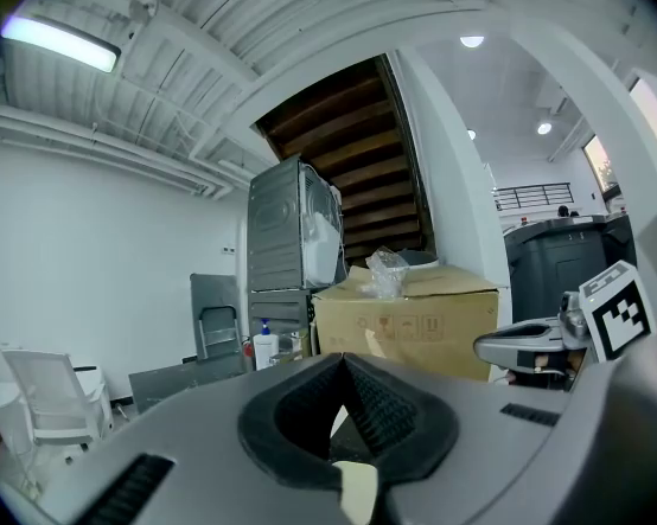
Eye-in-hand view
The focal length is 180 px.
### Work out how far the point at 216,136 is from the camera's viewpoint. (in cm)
Approximately 142.5 cm.

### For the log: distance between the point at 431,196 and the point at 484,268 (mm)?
Approximately 1412 mm.

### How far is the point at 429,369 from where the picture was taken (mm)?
Approximately 388 mm.

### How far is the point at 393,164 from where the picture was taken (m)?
Approximately 1.502 m.

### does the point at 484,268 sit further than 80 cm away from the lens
No.

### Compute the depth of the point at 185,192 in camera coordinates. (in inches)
Approximately 77.4 in.

